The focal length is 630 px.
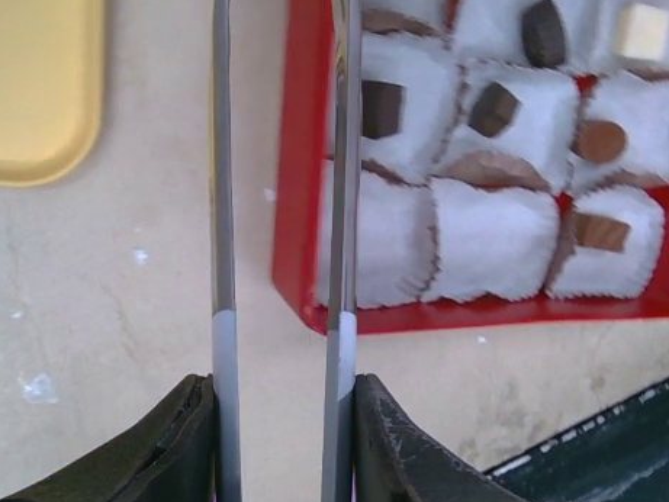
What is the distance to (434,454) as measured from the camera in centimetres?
9.3

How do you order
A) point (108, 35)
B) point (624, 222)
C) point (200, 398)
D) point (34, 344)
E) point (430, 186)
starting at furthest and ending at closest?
point (624, 222)
point (430, 186)
point (34, 344)
point (108, 35)
point (200, 398)

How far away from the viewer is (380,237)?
33.9cm

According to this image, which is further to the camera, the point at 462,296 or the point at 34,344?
the point at 462,296

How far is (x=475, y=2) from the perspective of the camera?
1.058 ft

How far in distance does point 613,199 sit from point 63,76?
11.98 inches

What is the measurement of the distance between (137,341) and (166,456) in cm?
23.9

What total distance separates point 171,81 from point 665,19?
26.9 centimetres

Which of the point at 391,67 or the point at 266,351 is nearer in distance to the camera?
the point at 391,67

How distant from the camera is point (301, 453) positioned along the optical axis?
366mm

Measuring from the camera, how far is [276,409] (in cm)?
35.3

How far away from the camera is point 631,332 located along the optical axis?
0.432 metres

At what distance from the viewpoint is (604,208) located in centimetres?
37.6

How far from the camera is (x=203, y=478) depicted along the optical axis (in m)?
0.116

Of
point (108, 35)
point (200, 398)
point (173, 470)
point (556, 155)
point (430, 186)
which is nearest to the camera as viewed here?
point (173, 470)

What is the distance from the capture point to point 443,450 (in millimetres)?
95

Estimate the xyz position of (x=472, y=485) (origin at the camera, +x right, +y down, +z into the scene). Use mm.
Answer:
(18, 31, 82)

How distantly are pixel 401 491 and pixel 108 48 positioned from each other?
0.259 m

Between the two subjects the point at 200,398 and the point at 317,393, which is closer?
the point at 200,398

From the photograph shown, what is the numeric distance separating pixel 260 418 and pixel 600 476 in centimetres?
26.5

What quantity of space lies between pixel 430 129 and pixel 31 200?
19.7cm

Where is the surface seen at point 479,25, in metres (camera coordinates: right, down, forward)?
(0.074, -0.115, 0.327)

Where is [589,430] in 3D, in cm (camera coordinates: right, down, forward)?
(18.1, 12.7, 43.9)
